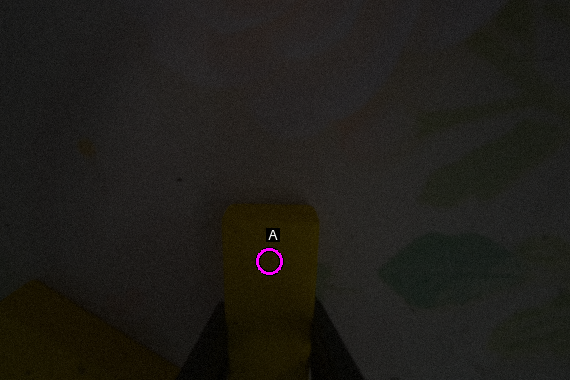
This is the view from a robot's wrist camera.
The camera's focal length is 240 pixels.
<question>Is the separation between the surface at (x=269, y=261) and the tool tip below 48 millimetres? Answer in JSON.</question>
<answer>{"estimate": true}</answer>
